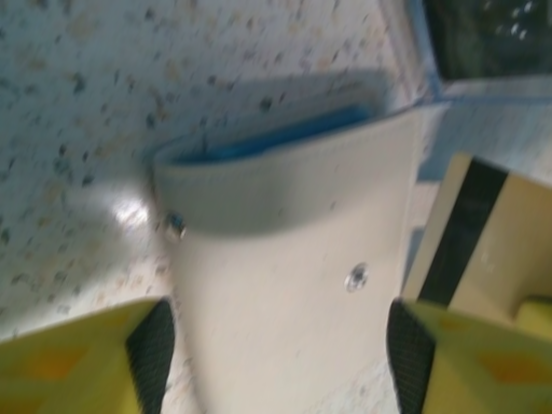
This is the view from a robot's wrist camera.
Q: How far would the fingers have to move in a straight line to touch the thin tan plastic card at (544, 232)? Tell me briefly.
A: Close to 3.8 inches.
